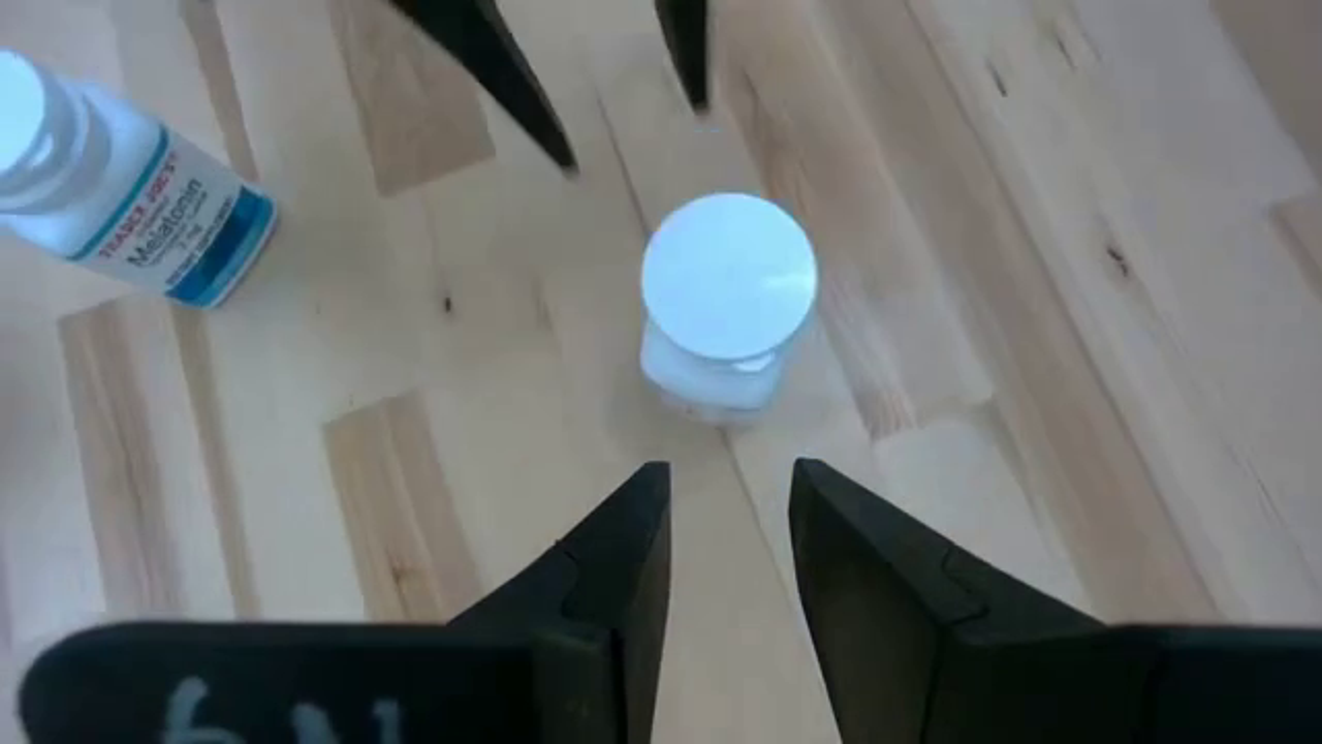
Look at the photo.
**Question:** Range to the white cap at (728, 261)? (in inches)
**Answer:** 5.9 in

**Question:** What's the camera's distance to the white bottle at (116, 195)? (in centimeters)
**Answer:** 18.9 cm

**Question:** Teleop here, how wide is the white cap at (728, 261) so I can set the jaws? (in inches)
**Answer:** 1.5 in

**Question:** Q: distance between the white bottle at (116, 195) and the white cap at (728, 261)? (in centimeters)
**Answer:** 17.8 cm

